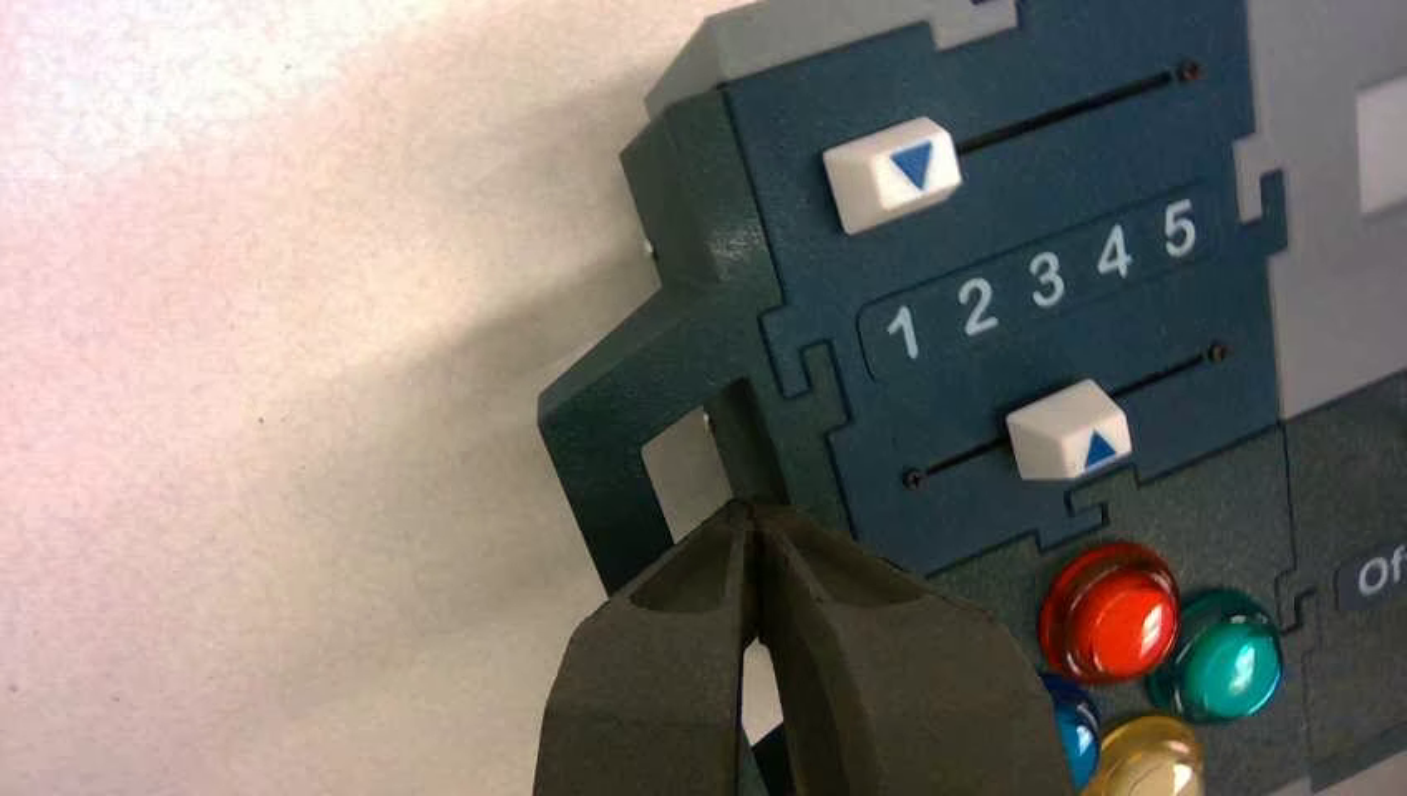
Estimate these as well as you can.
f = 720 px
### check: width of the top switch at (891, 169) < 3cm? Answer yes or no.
Yes.

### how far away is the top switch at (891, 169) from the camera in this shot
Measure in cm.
Roughly 11.1cm from the viewpoint.

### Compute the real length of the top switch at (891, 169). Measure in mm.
Looks like 20mm.

